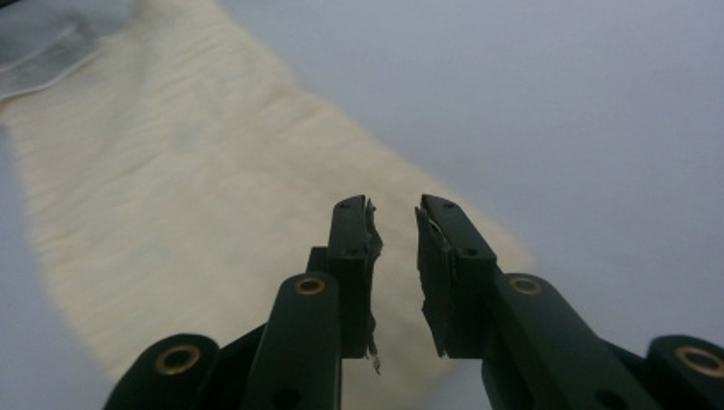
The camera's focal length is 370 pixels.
<question>What is the depth value of pixel (287, 137)? I need it in centimeters.</question>
<answer>19.6</answer>
<question>Depth of pixel (472, 229) from the viewer? I need it in centimeters.</question>
<answer>8.6</answer>
<question>nearer the camera? pixel (543, 287) or pixel (702, 296)</question>
<answer>pixel (543, 287)</answer>
<question>Depth ordering question: pixel (644, 82) in front of pixel (151, 195) relative to the camera?</question>
<answer>No.</answer>
